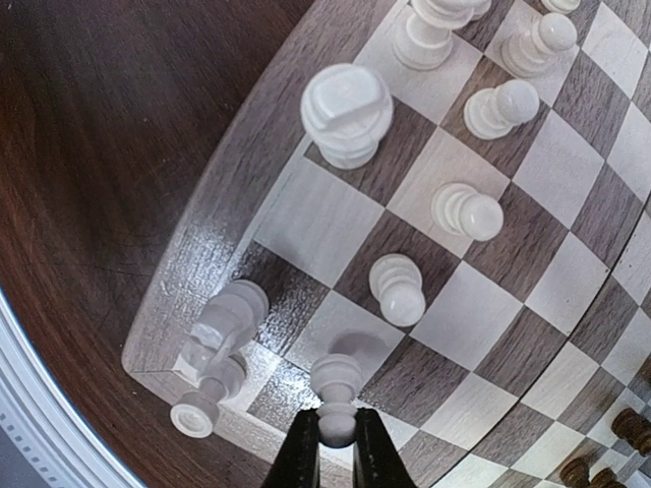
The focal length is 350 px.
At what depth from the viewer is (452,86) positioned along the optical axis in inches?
3.77

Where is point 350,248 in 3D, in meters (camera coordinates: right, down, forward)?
(0.006, 0.002, 0.106)

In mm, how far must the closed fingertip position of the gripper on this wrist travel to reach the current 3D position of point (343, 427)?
14

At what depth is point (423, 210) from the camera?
0.103 m

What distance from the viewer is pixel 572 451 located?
11.8 cm

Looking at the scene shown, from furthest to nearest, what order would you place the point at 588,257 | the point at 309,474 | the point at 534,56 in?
the point at 588,257 > the point at 534,56 > the point at 309,474

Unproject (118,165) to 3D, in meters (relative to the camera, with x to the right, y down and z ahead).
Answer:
(-0.093, -0.034, 0.130)

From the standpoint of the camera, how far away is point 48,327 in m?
0.148

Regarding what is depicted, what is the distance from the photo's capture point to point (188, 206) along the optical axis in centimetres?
10.7

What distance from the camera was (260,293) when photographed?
0.107 meters

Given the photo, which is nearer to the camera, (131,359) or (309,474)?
(309,474)

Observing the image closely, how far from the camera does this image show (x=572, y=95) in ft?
0.304

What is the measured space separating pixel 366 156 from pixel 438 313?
2.19 inches

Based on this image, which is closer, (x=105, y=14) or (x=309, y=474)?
(x=309, y=474)

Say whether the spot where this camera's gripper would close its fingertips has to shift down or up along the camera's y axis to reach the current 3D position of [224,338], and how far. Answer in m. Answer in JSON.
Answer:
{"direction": "up", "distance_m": 0.032}

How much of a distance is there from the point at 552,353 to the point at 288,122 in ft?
0.414

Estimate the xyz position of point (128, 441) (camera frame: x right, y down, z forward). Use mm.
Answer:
(-121, 120, 158)

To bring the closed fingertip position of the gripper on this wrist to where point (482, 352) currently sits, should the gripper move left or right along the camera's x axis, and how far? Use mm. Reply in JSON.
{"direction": "right", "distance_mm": 52}

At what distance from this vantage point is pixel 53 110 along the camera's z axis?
0.416ft

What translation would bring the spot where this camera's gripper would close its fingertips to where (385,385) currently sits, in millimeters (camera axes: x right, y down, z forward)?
(18, -4, 22)

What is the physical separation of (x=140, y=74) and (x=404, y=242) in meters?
0.129

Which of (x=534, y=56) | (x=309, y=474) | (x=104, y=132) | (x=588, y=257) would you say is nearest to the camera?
(x=309, y=474)

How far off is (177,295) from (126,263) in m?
0.047

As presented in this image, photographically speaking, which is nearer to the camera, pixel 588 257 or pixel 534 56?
pixel 534 56

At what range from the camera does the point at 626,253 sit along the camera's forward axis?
0.330ft

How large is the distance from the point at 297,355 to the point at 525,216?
0.090m

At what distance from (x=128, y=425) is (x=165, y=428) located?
27 mm
